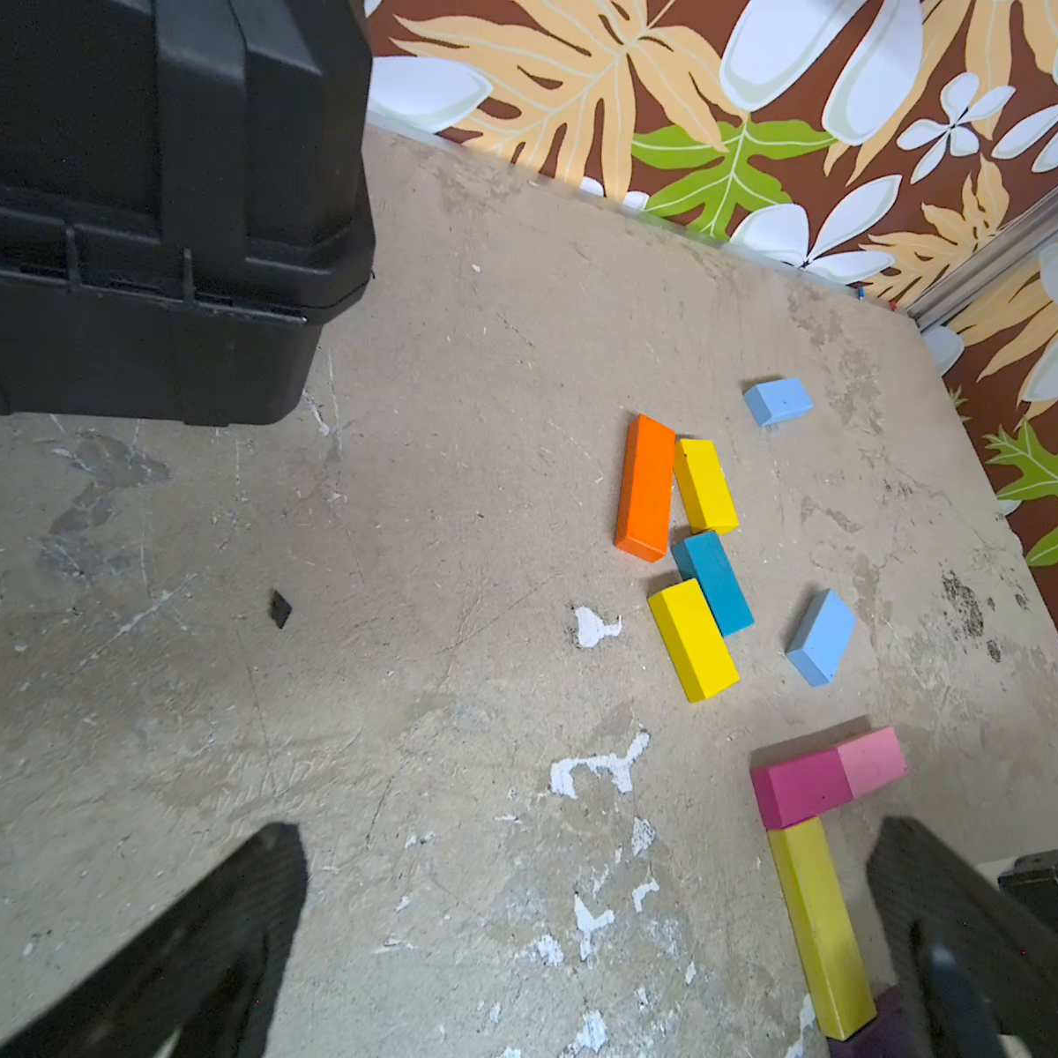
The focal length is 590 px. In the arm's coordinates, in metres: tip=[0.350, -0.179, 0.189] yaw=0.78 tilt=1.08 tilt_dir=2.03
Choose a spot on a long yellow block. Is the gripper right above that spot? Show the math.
Long yellow block: at (836, 979)
Spot straight below the gripper: (368, 876)
Error right in the image: about 0.231 m
Error up in the image: about -0.042 m
Image right, in the arm's axes = (cos(yaw), sin(yaw)) = (cos(0.78), sin(0.78)) = (0.711, 0.703)
Image up, in the arm's axes = (-sin(yaw), cos(yaw)) = (-0.703, 0.711)
Move = error right * image right + error up * image up = 0.231 * (0.711, 0.703) + (-0.042) * (-0.703, 0.711) = (0.194, 0.133) m
Target = tip + move = (0.350, -0.179) + (0.194, 0.133) = (0.544, -0.046) m
Distance to move = sqrt(0.194^2 + 0.133^2) = 0.235 m
Lined up (within 0.02 m)? 0.235 >= 0.02, so no
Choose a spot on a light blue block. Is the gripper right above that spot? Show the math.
Light blue block: at (830, 622)
Spot straight below the gripper: (368, 876)
Error right in the image: about 0.270 m
Error up in the image: about 0.139 m
Image right, in the arm's axes = (cos(yaw), sin(yaw)) = (cos(0.78), sin(0.78)) = (0.711, 0.703)
Image up, in the arm's axes = (-sin(yaw), cos(yaw)) = (-0.703, 0.711)
Move = error right * image right + error up * image up = 0.270 * (0.711, 0.703) + 0.139 * (-0.703, 0.711) = (0.094, 0.289) m
Target = tip + move = (0.350, -0.179) + (0.094, 0.289) = (0.444, 0.110) m
Distance to move = sqrt(0.094^2 + 0.289^2) = 0.304 m
Lined up (within 0.02 m)? 0.304 >= 0.02, so no
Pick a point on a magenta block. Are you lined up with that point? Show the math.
Magenta block: at (800, 787)
Spot straight below the gripper: (368, 876)
Error right in the image: about 0.222 m
Error up in the image: about 0.041 m
Image right, in the arm's axes = (cos(yaw), sin(yaw)) = (cos(0.78), sin(0.78)) = (0.711, 0.703)
Image up, in the arm's axes = (-sin(yaw), cos(yaw)) = (-0.703, 0.711)
Move = error right * image right + error up * image up = 0.222 * (0.711, 0.703) + 0.041 * (-0.703, 0.711) = (0.129, 0.185) m
Target = tip + move = (0.350, -0.179) + (0.129, 0.185) = (0.479, 0.006) m
Distance to move = sqrt(0.129^2 + 0.185^2) = 0.226 m
Lined up (within 0.02 m)? 0.226 >= 0.02, so no
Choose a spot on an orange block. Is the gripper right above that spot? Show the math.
Orange block: at (647, 468)
Spot straight below the gripper: (368, 876)
Error right in the image: about 0.125 m
Error up in the image: about 0.207 m
Image right, in the arm's axes = (cos(yaw), sin(yaw)) = (cos(0.78), sin(0.78)) = (0.711, 0.703)
Image up, in the arm's axes = (-sin(yaw), cos(yaw)) = (-0.703, 0.711)
Move = error right * image right + error up * image up = 0.125 * (0.711, 0.703) + 0.207 * (-0.703, 0.711) = (-0.057, 0.235) m
Target = tip + move = (0.350, -0.179) + (-0.057, 0.235) = (0.293, 0.056) m
Distance to move = sqrt((-0.057)^2 + 0.235^2) = 0.242 m
Lined up (within 0.02 m)? 0.242 >= 0.02, so no
